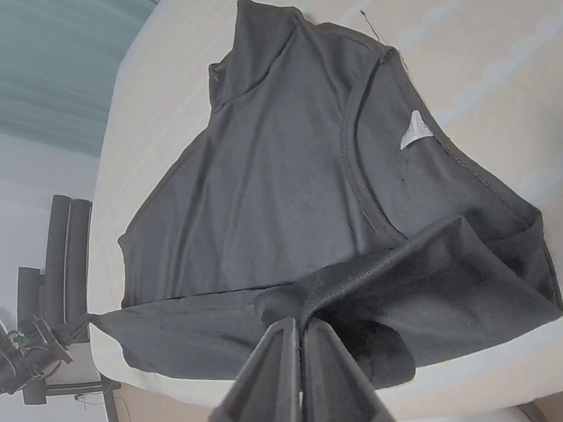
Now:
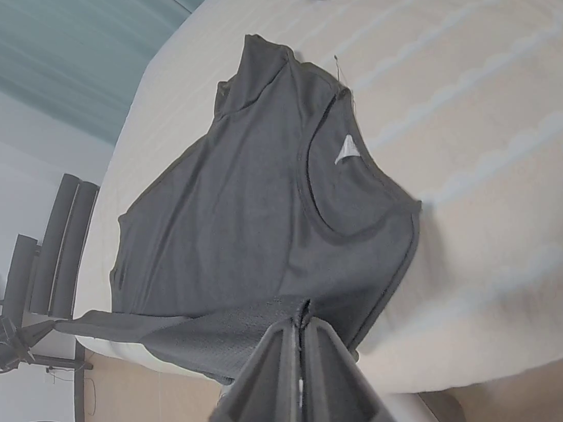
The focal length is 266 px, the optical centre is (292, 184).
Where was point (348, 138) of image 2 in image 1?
[415, 114]
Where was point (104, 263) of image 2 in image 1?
[112, 292]
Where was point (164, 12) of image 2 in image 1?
[130, 8]
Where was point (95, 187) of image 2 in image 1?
[88, 204]
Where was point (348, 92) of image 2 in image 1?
[395, 52]
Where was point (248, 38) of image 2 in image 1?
[242, 3]
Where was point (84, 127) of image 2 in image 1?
[66, 143]
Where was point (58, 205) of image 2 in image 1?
[55, 229]
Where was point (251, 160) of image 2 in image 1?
[274, 154]
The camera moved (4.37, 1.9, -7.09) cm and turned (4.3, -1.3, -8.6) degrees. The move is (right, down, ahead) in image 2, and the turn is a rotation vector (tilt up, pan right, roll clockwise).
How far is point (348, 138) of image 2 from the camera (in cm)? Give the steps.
Match in image 1: (415, 114)
Lens distortion: too large to triangulate
Depth by eye ~ 24.9 cm
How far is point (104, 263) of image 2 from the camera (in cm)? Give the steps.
Match in image 1: (112, 292)
Lens distortion: too large to triangulate
Depth by eye ~ 61.7 cm
